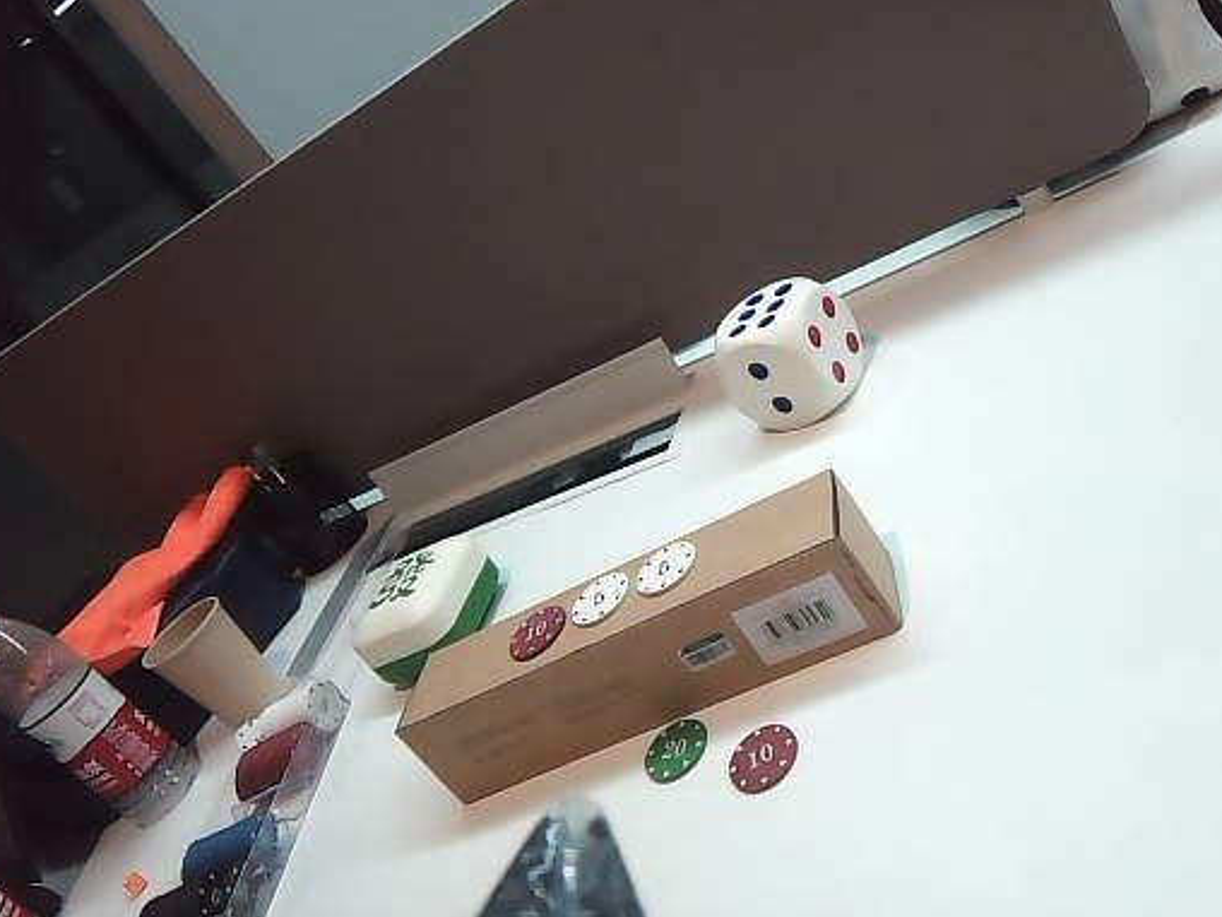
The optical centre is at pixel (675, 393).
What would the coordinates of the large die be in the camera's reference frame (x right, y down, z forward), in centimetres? (7.7, -2.8, 74.8)
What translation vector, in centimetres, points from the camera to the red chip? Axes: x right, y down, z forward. (-7.9, 13.8, 62.3)
